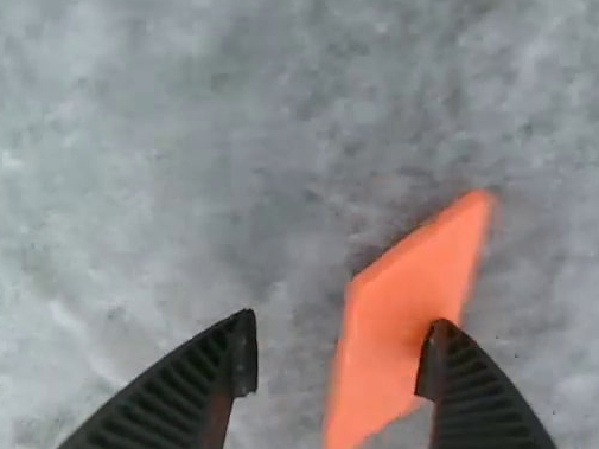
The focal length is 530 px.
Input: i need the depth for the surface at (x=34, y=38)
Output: 111 mm
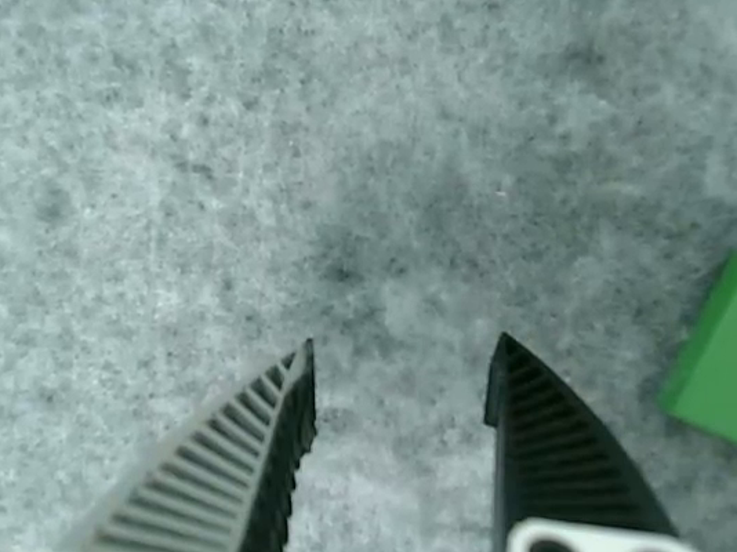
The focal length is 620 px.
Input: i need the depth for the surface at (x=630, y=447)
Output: 129 mm
